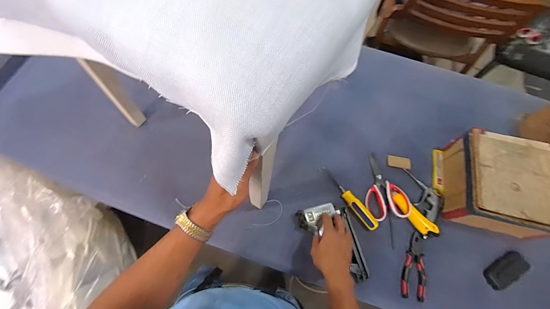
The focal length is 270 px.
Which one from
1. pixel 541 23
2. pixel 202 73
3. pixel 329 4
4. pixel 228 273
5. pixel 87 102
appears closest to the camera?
pixel 202 73

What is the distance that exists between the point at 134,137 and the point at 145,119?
6.7 cm

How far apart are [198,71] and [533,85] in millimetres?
2269

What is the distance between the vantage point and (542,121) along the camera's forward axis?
0.739 m

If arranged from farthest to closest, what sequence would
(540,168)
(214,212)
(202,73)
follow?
(540,168)
(214,212)
(202,73)

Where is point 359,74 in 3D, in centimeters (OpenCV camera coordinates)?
(25.4, -24.1, 81.5)

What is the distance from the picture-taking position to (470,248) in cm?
73.5

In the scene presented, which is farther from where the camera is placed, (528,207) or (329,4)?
(528,207)

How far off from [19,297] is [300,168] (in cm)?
103.9

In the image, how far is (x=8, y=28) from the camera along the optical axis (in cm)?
43.9

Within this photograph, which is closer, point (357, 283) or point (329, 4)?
point (329, 4)

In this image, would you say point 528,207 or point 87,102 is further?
point 87,102

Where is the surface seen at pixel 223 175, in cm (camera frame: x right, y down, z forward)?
(-6.2, 2.6, 32.7)

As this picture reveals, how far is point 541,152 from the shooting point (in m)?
0.671

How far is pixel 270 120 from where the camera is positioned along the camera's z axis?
301mm

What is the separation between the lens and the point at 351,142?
782 mm

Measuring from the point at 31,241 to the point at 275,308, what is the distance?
2.839ft

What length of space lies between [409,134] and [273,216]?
464mm

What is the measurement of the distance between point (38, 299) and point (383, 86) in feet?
4.270

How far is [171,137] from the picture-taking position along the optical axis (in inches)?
32.62

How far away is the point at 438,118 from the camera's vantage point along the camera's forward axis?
0.805m

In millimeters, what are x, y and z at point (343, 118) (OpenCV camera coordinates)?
(202, -108, 800)

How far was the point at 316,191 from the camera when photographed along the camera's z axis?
0.723 meters
